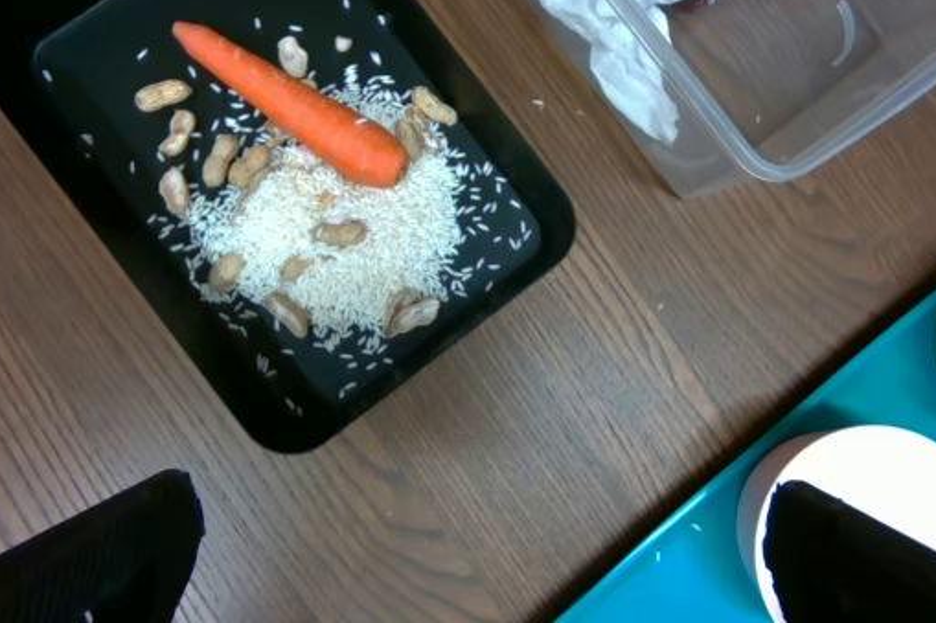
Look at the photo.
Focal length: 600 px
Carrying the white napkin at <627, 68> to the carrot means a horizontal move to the left in the frame.
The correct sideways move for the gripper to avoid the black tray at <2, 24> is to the right.
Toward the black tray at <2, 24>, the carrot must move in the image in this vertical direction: up.
